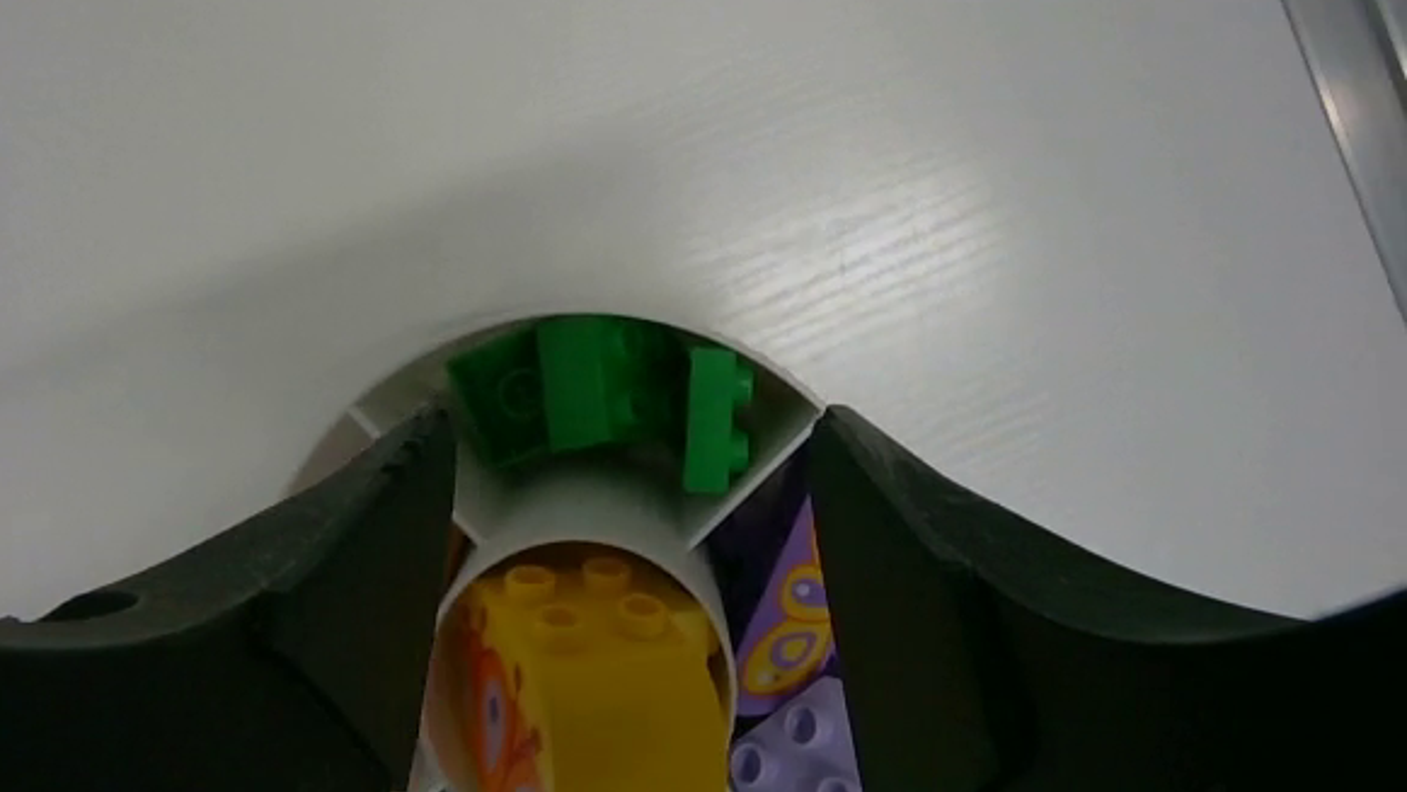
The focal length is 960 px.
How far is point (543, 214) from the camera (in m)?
0.297
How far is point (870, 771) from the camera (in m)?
0.112
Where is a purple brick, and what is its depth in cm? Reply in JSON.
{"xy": [790, 768], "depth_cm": 20.0}
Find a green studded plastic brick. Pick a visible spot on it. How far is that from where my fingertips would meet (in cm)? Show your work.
Where the fingertips would meet: at (631, 430), depth ~ 14.9 cm
Green studded plastic brick: at (720, 388), depth ~ 20.6 cm
Ahead = object depth - fingertip depth = 20.6 - 14.9 = 5.7 cm
Right of the fingertips ~ 1.9 cm
Down from the fingertips ~ 0.0 cm
Straight-line distance = sqrt(ahead**2 + right**2 + down**2) = sqrt(5.7**2 + 1.9**2 + 0.0**2) = 6.0 cm
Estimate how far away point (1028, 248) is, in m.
0.299
